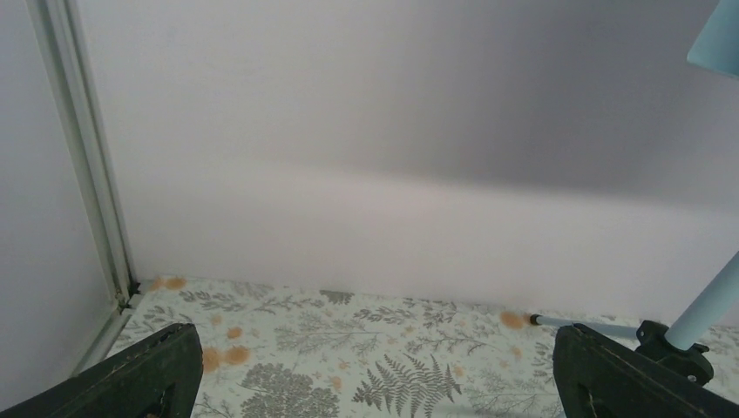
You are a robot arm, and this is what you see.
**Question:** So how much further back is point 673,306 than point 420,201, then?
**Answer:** 14.6 centimeters

